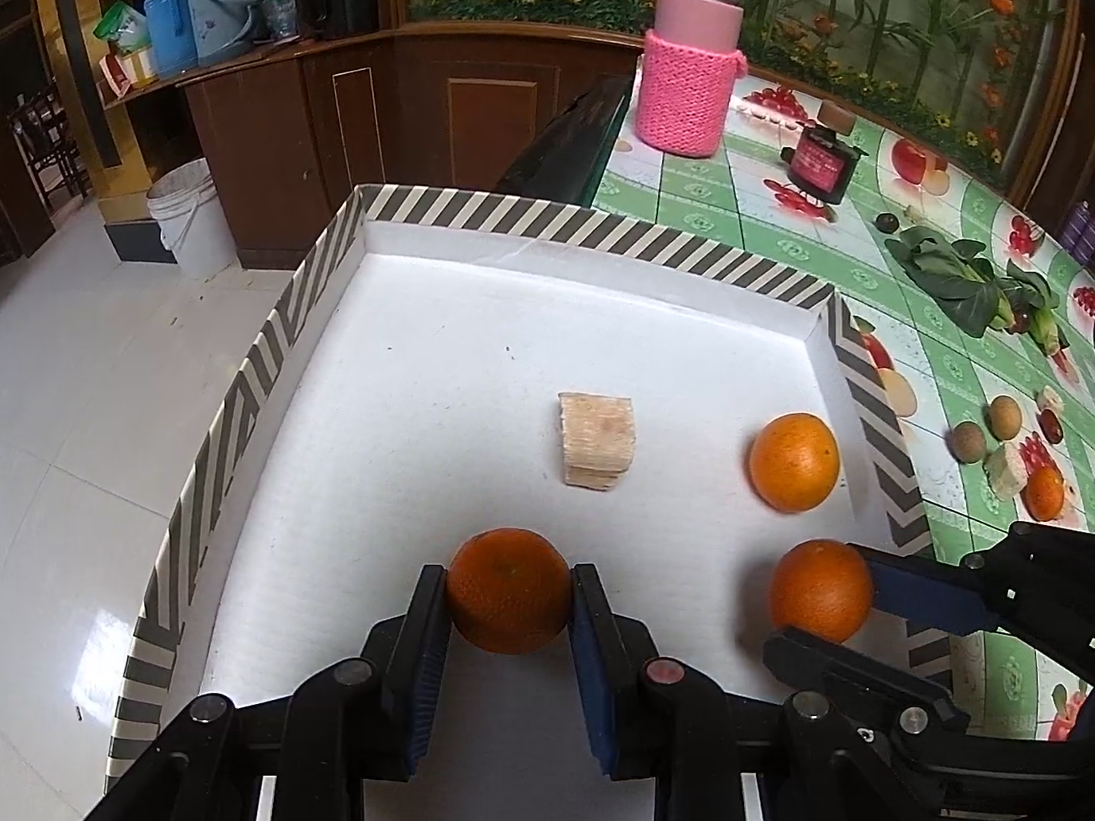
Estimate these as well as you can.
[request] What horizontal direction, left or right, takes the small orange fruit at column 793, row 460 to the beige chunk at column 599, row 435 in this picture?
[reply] left
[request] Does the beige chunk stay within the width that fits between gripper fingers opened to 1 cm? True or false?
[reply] false
